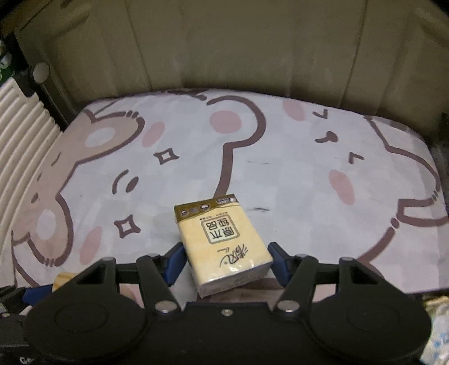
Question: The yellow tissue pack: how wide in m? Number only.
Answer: 0.05

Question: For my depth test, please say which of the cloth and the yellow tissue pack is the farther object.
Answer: cloth

